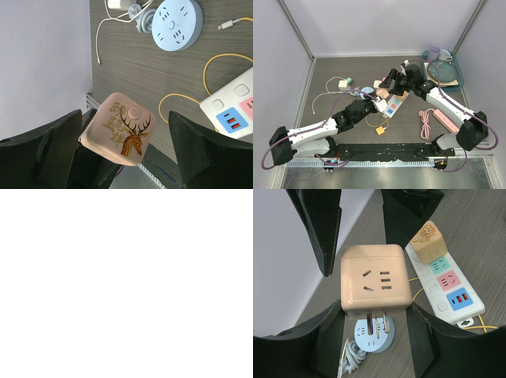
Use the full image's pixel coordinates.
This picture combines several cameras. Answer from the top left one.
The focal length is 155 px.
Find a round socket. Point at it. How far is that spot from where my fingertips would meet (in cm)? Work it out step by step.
Where the fingertips would meet: at (124, 113), depth ≈ 14.9 cm
Round socket: at (178, 24), depth ≈ 29.0 cm
Ahead = object depth - fingertip depth = 29.0 - 14.9 = 14.1 cm
Right of the fingertips ≈ 9.9 cm
Down from the fingertips ≈ -15.0 cm
Straight-line distance = sqrt(ahead^2 + right^2 + down^2) = sqrt(14.1^2 + 9.9^2 + (-15.0)^2) = 22.8 cm
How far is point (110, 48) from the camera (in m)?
0.544
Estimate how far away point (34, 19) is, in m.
0.571
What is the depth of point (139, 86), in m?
0.462
